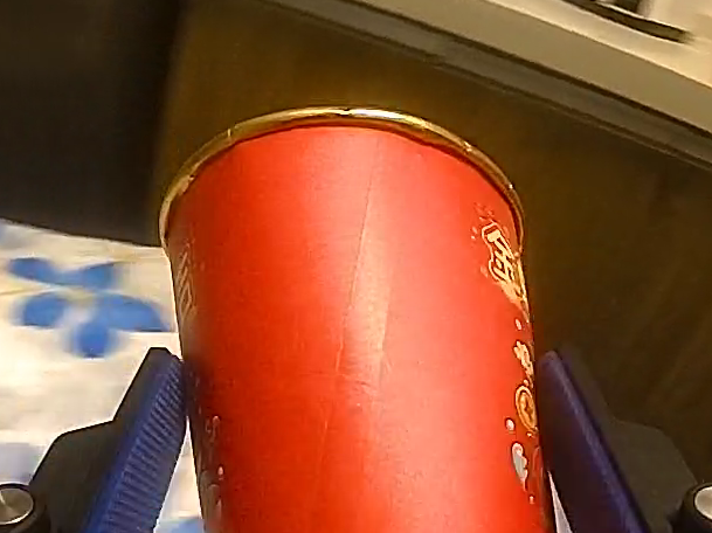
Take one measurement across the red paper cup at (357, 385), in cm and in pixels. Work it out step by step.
Actual span ~ 5.5 cm
Edges: (187, 407), (535, 363)
Apparent span = sqrt((535 - 187)**2 + (407 - 363)**2) = 351 px
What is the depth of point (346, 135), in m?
0.12
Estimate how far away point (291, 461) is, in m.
0.09
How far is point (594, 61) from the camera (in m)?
0.74
